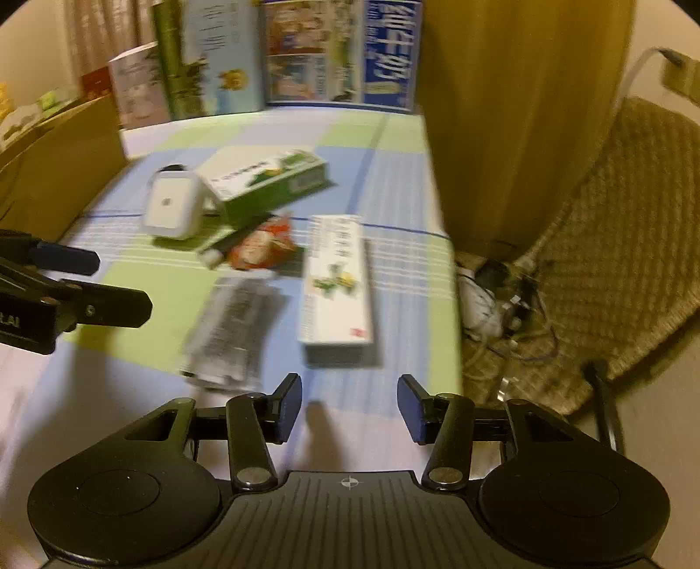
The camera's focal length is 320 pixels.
Is the red snack packet in excess of 44 cm from the lens? Return a boolean. Don't guess: give 'can't see it' if it isn't shown.
Answer:
false
What's the camera depth reading for the surface at 527,357 (cm)? Round it.
Answer:
Somewhere near 58 cm.
Where in the image can you see a quilted chair? Don't guess: give 'can't see it' if it isn't shown.
Answer:
613,245
which of the surface at 233,156 and the surface at 575,508 does the camera see from farther away
Answer:
It would be the surface at 233,156.
Between the long white box at pixel 337,285 and the surface at 388,467, what's closest to the camera? Don't guess: give 'can't see it' if it isn't shown.
Answer:
That's the surface at 388,467.
